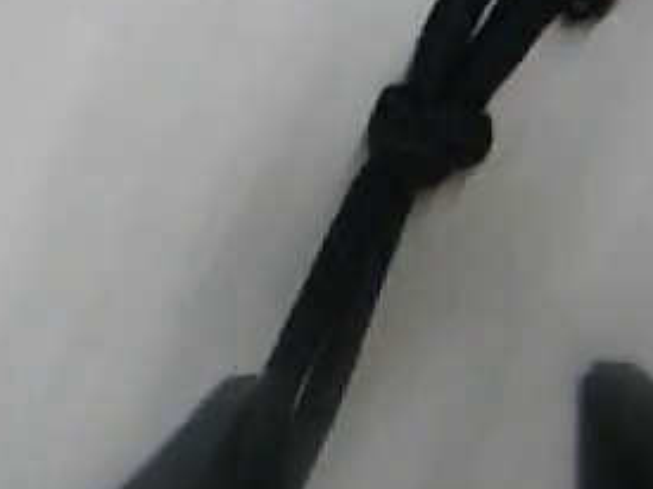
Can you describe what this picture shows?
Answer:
A doubled black cord with a knot in it lies across a plain pale grey background, with dark gripper fingers at the bottom edge.
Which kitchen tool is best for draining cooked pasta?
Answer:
A colander
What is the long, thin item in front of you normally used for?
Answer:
Tying or fastening things
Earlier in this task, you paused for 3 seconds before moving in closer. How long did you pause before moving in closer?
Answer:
I paused for 3 seconds.
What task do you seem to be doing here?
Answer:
I seem to be handling a knotted cord, perhaps to untie or move it.
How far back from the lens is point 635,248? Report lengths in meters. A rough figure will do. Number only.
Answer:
0.19
